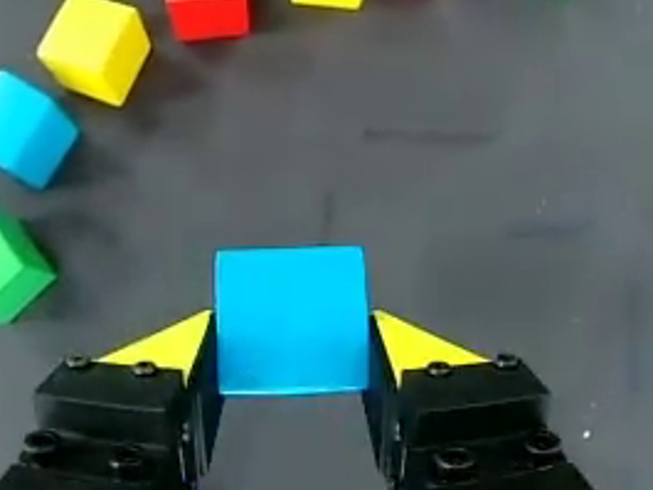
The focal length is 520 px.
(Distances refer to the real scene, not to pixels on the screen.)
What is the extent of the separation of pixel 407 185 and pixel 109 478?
0.511 feet

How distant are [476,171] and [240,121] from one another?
95 mm

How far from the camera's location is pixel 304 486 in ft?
0.573

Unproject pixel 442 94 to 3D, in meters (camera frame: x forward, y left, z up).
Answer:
(0.202, -0.048, 0.060)

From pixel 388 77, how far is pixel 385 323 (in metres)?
0.130

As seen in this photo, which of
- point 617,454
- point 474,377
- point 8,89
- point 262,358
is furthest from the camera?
point 617,454

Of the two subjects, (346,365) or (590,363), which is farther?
(590,363)

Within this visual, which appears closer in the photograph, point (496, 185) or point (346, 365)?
point (346, 365)

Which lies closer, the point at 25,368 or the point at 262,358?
the point at 262,358

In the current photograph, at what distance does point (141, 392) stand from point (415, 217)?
138 millimetres

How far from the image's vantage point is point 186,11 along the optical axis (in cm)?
17.7

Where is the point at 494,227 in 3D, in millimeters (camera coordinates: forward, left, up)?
(195, -65, 5)

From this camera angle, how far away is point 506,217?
0.196 m

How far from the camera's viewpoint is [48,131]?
0.166m

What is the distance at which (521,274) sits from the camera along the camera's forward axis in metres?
0.193

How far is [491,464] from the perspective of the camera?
0.068m

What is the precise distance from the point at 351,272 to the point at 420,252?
9.1cm

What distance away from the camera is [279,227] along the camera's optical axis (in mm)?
189

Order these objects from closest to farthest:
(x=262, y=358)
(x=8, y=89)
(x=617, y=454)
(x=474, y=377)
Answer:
(x=474, y=377)
(x=262, y=358)
(x=8, y=89)
(x=617, y=454)

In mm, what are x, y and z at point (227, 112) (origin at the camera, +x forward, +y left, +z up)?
(194, 38, 51)

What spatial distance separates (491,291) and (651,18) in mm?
176

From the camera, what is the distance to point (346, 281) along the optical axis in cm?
10.5

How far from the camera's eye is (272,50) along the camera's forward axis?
0.655 feet
